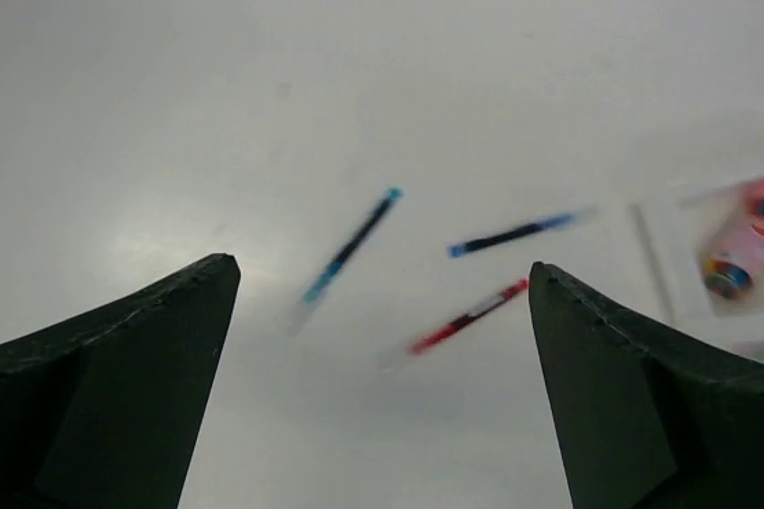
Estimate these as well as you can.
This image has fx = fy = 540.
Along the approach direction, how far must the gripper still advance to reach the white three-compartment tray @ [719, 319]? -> about 12.6 centimetres
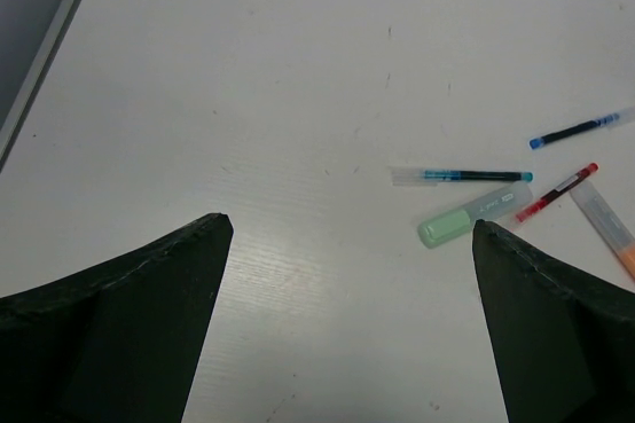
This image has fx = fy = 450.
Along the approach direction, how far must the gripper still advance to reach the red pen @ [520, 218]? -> about 16.2 centimetres
